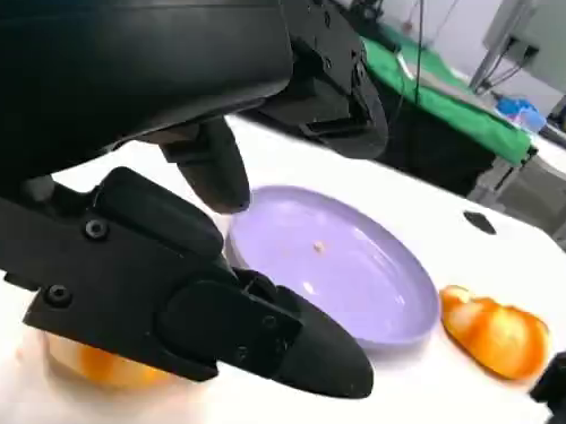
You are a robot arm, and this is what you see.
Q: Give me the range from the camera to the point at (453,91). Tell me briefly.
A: 106.9 cm or so.
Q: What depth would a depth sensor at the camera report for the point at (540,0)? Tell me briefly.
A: 138.3 cm from the camera.
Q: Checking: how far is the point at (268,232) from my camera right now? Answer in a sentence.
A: That's 40.3 cm.
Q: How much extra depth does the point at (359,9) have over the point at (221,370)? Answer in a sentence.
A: The gap is 105.6 cm.
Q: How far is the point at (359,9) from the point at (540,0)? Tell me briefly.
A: Around 60.7 cm, point to point.
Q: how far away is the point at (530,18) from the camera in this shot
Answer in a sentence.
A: Its depth is about 141.6 cm.
